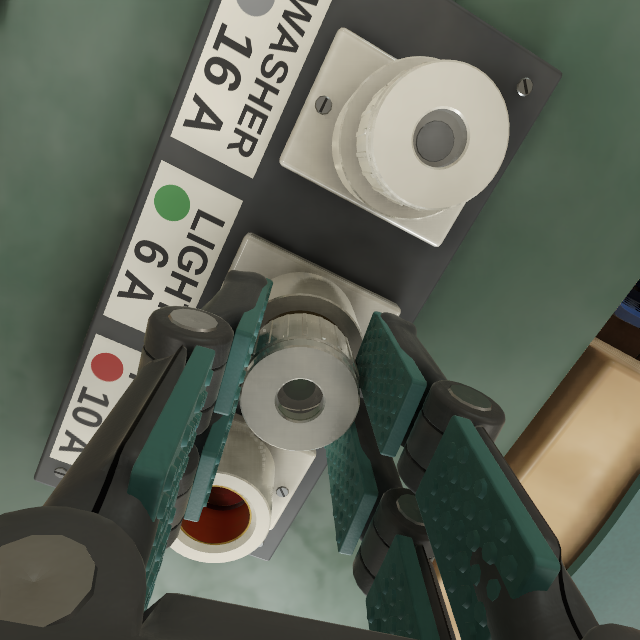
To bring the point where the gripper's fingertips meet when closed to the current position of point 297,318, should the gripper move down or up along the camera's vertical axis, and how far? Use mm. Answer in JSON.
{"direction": "up", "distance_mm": 21}

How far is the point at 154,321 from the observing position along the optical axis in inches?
3.18

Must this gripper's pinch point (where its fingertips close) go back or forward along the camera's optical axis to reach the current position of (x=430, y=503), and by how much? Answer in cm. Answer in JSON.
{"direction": "back", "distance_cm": 4.3}

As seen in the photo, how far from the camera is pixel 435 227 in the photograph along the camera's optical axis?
0.554ft

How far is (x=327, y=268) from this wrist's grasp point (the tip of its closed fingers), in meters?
0.068

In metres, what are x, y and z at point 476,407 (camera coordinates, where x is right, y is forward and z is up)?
(0.031, 0.089, -0.017)

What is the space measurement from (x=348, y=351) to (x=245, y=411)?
0.034 metres

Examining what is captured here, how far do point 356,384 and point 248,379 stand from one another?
2.9cm

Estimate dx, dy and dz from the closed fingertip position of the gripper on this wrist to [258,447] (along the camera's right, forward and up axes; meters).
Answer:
(-0.020, 0.063, -0.032)

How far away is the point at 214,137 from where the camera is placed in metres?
0.162

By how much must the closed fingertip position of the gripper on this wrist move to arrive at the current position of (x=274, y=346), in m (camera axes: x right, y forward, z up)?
(-0.007, -0.006, 0.014)

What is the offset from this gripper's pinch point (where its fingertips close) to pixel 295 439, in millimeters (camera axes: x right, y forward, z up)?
(-1, 1, -13)

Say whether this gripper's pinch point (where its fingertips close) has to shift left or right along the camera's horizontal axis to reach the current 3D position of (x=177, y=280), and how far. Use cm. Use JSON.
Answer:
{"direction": "left", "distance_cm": 5.1}

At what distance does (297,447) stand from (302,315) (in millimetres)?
39

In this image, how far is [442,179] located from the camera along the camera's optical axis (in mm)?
110

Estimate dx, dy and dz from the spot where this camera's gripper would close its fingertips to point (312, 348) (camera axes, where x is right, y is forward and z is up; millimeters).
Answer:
(4, -9, 14)

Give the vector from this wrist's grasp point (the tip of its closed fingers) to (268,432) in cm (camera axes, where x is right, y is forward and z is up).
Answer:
(-0.9, -0.1, -1.0)

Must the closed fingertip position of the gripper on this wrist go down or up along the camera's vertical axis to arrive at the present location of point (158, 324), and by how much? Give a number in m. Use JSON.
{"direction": "up", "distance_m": 0.020}

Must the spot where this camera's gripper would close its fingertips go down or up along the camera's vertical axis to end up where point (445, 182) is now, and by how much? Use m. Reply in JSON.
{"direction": "up", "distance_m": 0.054}

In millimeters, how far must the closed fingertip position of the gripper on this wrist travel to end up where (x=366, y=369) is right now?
20
